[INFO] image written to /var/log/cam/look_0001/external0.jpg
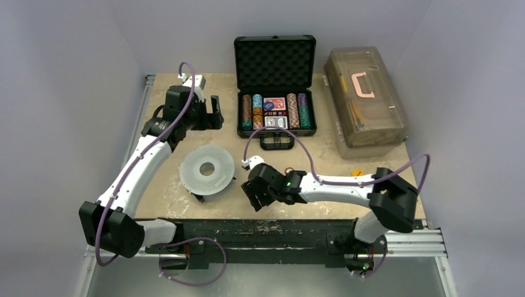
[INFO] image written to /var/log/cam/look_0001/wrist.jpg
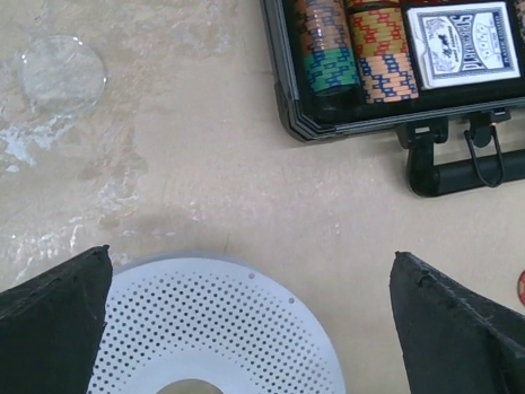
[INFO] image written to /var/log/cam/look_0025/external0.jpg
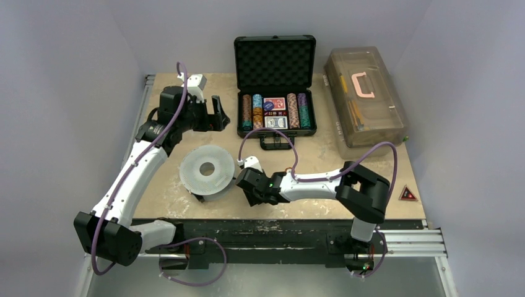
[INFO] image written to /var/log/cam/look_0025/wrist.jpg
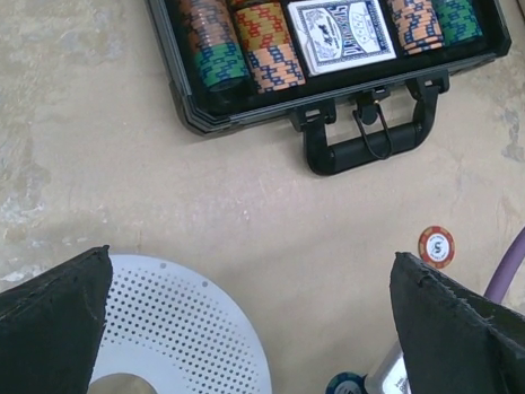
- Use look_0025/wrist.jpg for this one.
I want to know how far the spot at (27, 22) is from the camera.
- 0.363 m, roughly.
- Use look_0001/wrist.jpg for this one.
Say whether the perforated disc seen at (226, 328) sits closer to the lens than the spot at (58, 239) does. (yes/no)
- yes
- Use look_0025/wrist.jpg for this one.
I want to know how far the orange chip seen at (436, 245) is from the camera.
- 0.457 m from the camera.
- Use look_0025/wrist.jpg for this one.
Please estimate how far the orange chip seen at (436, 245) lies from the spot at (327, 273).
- About 0.116 m.
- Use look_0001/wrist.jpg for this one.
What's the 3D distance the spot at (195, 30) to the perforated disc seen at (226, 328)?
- About 0.221 m, straight-line.
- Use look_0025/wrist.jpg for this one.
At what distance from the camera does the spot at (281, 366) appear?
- Roughly 0.401 m from the viewpoint.
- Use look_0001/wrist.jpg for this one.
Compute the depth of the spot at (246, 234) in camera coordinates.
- 0.368 m or so.
